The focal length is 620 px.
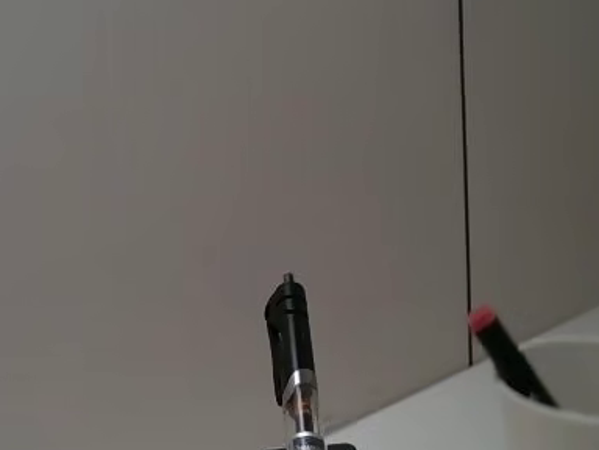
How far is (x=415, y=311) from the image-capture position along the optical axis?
50.7 centimetres

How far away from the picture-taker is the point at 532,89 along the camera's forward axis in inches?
21.66

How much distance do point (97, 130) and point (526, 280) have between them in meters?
0.424

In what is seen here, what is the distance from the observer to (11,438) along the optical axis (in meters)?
0.332

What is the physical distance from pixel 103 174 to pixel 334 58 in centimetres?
17.8

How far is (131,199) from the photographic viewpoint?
35.6 centimetres

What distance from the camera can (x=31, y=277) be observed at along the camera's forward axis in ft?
1.078

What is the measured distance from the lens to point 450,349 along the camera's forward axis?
1.766 ft

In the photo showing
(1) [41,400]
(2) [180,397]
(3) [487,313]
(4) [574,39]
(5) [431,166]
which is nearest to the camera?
(3) [487,313]

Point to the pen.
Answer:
[297, 377]

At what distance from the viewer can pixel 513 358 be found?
285mm

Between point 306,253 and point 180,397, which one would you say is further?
point 306,253

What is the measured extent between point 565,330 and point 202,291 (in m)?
0.401

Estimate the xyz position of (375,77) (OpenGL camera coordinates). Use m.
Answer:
(0.054, 0.105, -0.448)

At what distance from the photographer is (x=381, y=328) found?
0.487m

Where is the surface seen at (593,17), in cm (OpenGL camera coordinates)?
(27.2, 19.1, -58.3)

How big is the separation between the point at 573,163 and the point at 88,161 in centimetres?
46.3

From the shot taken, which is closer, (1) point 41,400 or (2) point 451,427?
(1) point 41,400
